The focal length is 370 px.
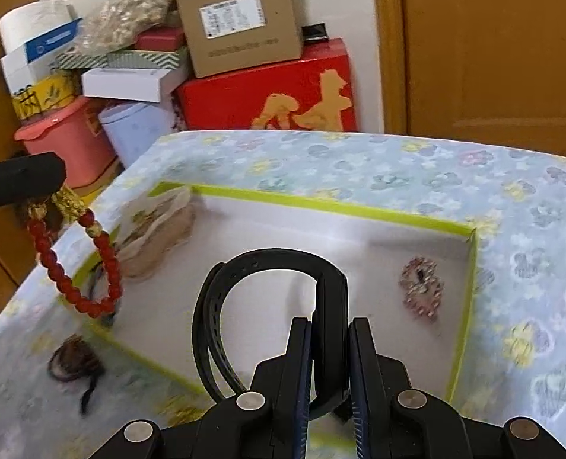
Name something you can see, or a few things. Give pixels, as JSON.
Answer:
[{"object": "red bead bracelet", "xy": [83, 264]}, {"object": "black band", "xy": [234, 309]}, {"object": "dark cord bracelet", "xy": [77, 365]}]

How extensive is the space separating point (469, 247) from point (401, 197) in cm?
9.4

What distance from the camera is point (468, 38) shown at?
0.741 m

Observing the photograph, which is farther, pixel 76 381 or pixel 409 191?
pixel 409 191

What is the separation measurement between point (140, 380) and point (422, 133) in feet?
3.133

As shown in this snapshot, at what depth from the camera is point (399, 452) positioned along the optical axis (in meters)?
0.062

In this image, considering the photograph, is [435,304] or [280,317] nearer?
[435,304]

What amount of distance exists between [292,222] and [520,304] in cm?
18.0

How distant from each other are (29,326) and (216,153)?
0.283m

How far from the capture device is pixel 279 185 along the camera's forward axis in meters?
0.345

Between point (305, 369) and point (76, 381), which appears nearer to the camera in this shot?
point (305, 369)

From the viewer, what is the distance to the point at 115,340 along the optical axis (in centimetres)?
24.2

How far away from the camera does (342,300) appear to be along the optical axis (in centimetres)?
11.8

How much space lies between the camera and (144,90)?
0.693m

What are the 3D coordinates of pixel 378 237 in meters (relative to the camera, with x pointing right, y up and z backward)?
(0.067, -0.005, -0.253)

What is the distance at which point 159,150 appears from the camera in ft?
1.553

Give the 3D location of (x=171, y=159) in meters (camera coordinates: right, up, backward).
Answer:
(-0.141, 0.087, -0.440)

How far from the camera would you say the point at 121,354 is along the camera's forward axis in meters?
0.236
